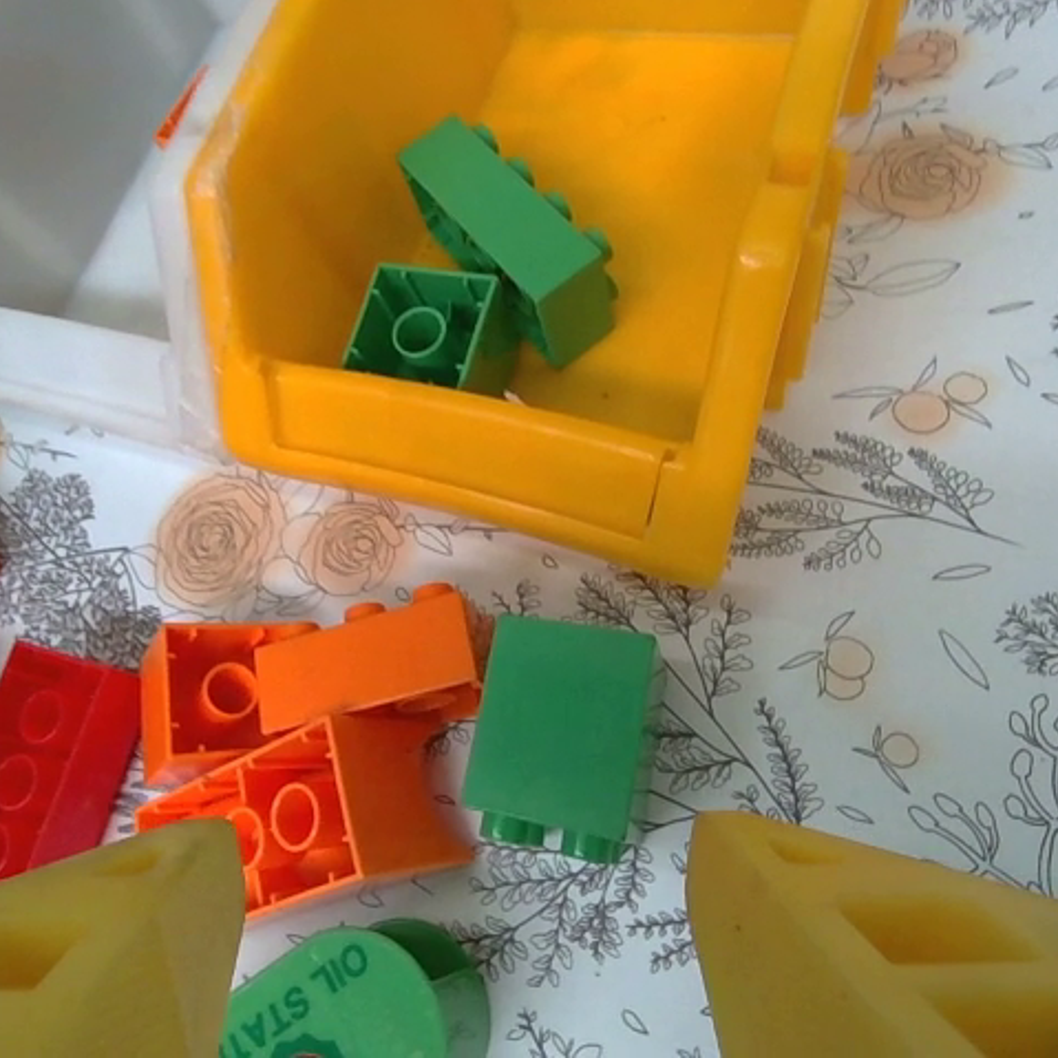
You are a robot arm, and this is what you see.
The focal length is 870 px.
### How far do you reckon the yellow bin at (471, 440) is from the green brick at (562, 734) in cm? Use a full sentence.
The vector from the yellow bin to the green brick has a length of 6.2 cm.

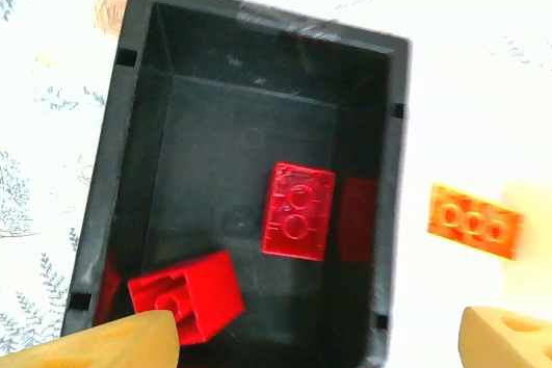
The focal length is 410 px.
### How far do you reckon the black bin at (110, 167) is from the orange brick at (475, 222) in cm? Use a full sentence.
The vector from the black bin to the orange brick has a length of 20.4 cm.

